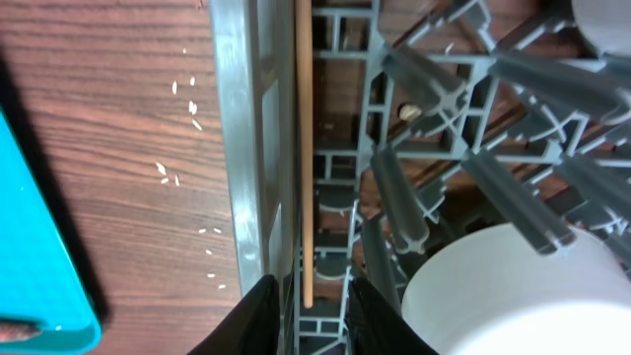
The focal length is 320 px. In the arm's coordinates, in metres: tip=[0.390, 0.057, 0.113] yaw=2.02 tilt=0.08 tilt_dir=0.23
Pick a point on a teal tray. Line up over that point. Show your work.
Teal tray: at (44, 299)
Spot straight below the gripper: (316, 153)
Error right in the image ≈ -0.239 m
Error up in the image ≈ -0.156 m
Image right, in the arm's axes = (cos(yaw), sin(yaw)) = (cos(2.02), sin(2.02)) = (-0.434, 0.901)
Image up, in the arm's axes = (-sin(yaw), cos(yaw)) = (-0.901, -0.434)
Move = error right * image right + error up * image up = -0.239 * (-0.434, 0.901) + (-0.156) * (-0.901, -0.434) = (0.244, -0.148) m
Goal = tip + move = (0.390, 0.057) + (0.244, -0.148) = (0.634, -0.091) m
Length of the move = sqrt(0.244^2 + (-0.148)^2) = 0.285 m
Lined up already (within 0.02 m)? 0.285 >= 0.02, so no
